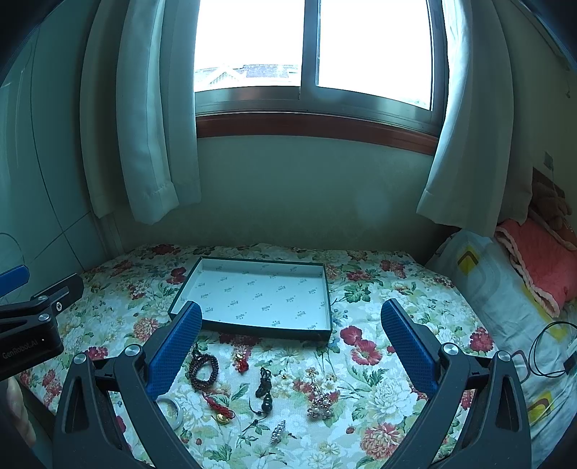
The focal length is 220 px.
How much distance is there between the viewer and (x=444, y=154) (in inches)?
18.06

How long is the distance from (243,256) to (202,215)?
0.750 feet

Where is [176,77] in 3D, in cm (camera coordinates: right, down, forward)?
(-30.0, -43.2, 40.4)

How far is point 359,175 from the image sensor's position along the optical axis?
0.666 m

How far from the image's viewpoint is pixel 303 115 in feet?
1.851

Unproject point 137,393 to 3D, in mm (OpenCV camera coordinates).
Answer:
(-51, 50, 47)

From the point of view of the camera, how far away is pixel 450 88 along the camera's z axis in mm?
409

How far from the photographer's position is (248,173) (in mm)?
655

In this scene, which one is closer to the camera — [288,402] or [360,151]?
[288,402]

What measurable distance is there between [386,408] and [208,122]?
31.66 inches

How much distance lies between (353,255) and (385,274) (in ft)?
0.410

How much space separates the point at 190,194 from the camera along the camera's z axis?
0.589 meters

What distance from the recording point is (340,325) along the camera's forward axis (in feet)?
1.405

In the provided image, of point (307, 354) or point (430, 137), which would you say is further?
point (430, 137)

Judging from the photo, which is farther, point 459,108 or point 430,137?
point 430,137

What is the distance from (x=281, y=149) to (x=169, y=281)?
0.494m

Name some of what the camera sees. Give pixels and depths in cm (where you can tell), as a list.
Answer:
- dark pendant (265, 389): 29.8 cm
- gold charm (220, 410): 25.4 cm
- rhinestone clip (277, 431): 23.7 cm
- pink blanket (541, 260)
- empty dark-rimmed box tray (264, 296): 49.4 cm
- pearl brooch (320, 403): 27.3 cm

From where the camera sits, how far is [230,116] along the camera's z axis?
55.6 cm
